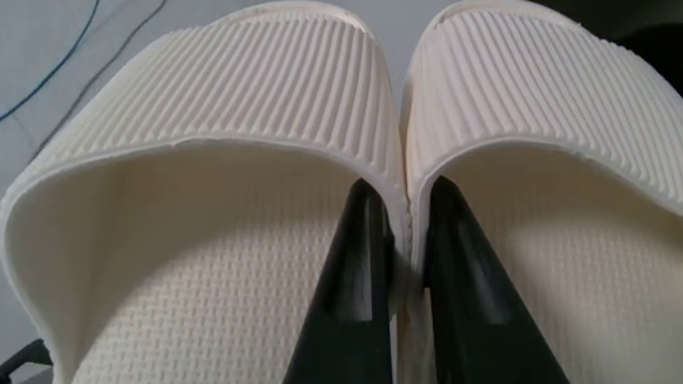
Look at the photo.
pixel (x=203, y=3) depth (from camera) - 1.182 m
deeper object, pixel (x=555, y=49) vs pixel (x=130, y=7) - pixel (x=130, y=7)
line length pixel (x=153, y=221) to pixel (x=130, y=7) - 1.264 m
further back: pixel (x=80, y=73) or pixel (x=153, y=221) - pixel (x=80, y=73)
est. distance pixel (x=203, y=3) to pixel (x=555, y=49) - 1.181 m
